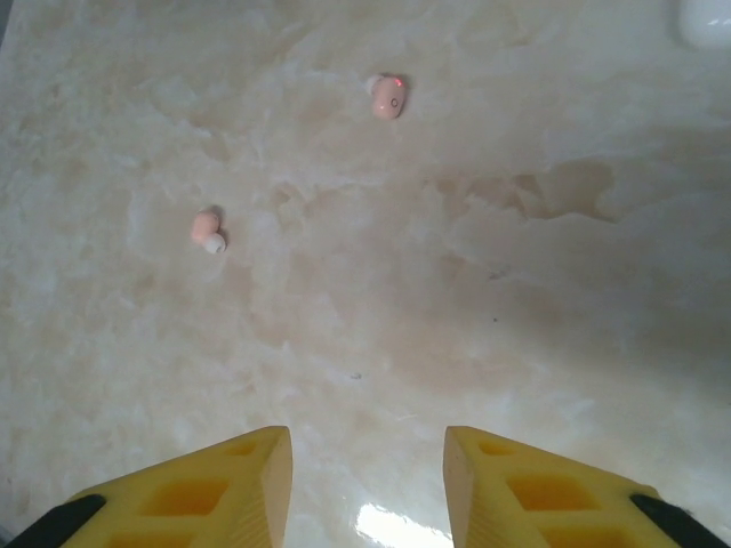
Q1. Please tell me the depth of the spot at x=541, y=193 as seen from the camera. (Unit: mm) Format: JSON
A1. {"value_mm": 198}

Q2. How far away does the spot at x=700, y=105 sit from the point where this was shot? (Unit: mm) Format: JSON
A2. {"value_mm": 177}

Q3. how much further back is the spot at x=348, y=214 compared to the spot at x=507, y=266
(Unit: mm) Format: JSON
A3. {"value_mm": 38}

